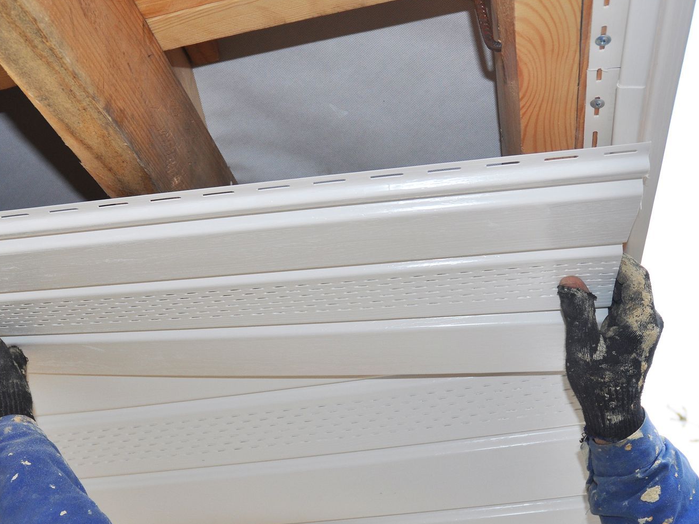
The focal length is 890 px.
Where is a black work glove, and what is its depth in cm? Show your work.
Location: (610, 349)
Edges: (608, 439), (624, 254)
Apparent size = sqrt((624 - 608)^2 + (439 - 254)^2) = 186 px
Real size: about 21.9 cm
Distance = focal length * real size / apparent size = 890 * 21.9 / 186 = 104.8 cm
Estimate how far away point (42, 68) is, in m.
0.855
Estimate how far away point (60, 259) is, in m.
0.999
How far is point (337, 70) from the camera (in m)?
1.280
